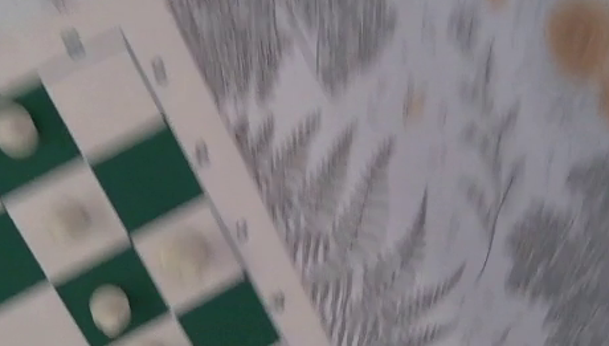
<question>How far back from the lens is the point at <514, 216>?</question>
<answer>29.0 centimeters</answer>
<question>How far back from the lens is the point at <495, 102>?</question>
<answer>28.3 centimeters</answer>
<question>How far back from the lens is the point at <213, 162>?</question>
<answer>23.9 centimeters</answer>
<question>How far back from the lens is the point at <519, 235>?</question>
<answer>29.1 centimeters</answer>
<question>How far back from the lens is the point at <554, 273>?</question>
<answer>29.9 centimeters</answer>
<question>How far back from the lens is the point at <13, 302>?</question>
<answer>21.3 centimeters</answer>
